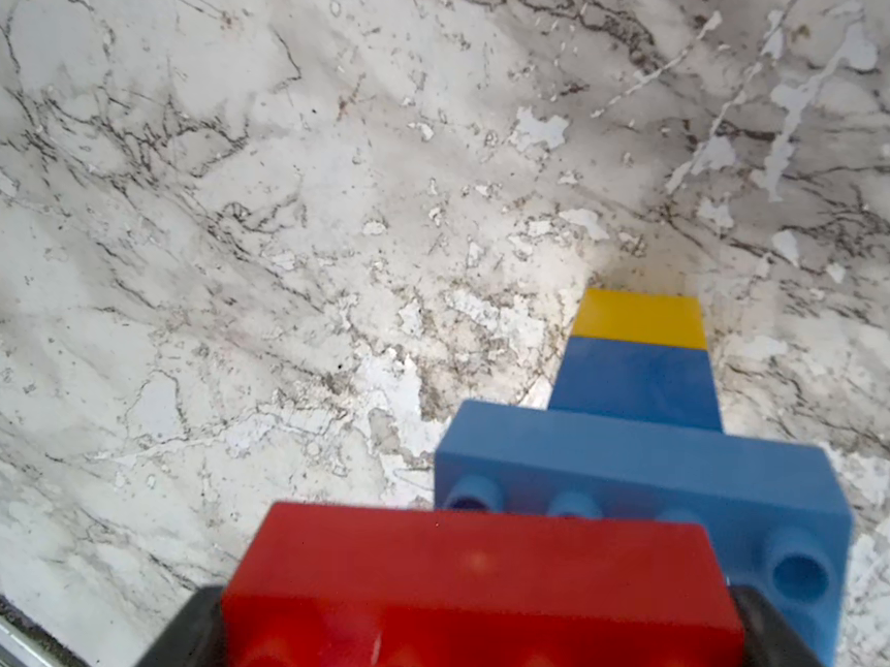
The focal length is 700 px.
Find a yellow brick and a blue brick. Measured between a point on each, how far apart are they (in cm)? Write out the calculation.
Yellow brick: at (629, 317), depth ≈ 18.3 cm
Blue brick: at (518, 459), depth ≈ 12.2 cm
Offset across the image ≈ 3.8 cm
Depth offset = 18.3 - 12.2 = 6.1 cm
Total distance = √(offset across the image² + depth offset²) = √(3.8² + 6.1²) = 7.2 cm
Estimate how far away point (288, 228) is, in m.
0.223
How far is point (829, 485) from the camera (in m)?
0.111
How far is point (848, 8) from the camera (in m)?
0.170
